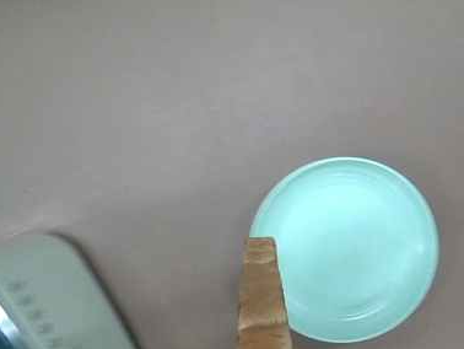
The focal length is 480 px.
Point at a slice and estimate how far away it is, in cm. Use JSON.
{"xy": [265, 334], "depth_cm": 16.4}
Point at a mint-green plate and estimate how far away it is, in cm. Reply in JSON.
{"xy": [352, 226], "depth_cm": 51.8}
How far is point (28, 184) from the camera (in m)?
0.498
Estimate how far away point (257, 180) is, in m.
0.512
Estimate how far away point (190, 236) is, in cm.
51.4
